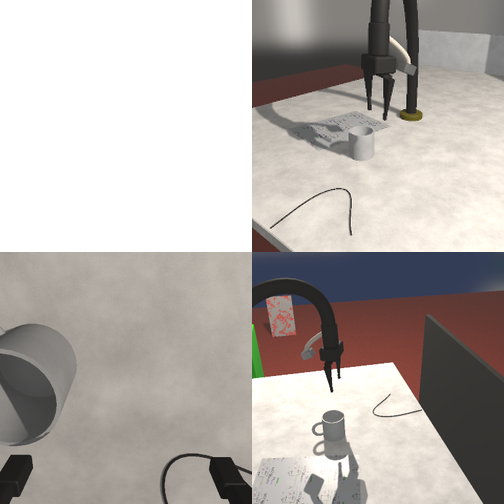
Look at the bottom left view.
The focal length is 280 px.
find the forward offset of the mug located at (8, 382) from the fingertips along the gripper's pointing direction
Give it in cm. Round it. 14
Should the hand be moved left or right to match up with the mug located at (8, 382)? left
